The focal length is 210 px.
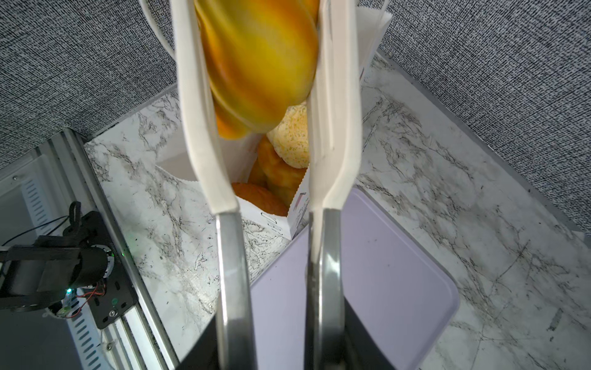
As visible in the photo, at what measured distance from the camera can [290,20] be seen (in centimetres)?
8.0

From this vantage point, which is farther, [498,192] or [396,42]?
[396,42]

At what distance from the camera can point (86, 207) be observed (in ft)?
1.405

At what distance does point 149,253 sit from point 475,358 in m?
0.596

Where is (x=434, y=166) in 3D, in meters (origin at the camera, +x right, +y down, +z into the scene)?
(0.312, -0.023, 0.436)

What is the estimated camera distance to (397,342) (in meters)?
0.343

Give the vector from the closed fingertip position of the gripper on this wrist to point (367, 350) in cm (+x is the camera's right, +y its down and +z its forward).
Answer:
(2.4, -0.4, -3.5)

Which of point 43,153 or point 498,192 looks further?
point 43,153

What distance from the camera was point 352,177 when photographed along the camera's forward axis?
0.224 feet

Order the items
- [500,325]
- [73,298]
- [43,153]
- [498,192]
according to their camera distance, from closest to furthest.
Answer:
[500,325] → [73,298] → [498,192] → [43,153]

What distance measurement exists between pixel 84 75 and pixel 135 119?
115 mm

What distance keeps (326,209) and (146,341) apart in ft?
1.529

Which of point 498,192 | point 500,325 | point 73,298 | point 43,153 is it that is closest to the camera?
point 500,325

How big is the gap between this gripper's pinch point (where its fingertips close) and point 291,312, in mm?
317

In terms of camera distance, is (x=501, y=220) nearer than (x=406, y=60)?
Yes

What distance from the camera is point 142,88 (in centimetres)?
53.2

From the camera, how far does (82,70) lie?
430mm

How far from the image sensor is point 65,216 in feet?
1.366

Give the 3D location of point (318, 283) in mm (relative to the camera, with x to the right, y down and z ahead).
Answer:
(10, 32, 66)

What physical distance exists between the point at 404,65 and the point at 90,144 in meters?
0.777

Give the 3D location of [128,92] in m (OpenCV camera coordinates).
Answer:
(-0.395, -0.198, 0.517)

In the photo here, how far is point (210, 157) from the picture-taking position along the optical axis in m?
0.057

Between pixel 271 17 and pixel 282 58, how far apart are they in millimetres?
13

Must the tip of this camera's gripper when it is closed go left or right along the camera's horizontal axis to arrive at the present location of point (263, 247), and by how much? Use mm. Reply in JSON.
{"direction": "left", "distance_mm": 45}

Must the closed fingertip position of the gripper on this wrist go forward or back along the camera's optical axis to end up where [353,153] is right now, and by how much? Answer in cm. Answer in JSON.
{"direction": "back", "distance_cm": 2.8}

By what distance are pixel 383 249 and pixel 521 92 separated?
14.51 inches

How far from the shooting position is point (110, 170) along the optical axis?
45.3cm
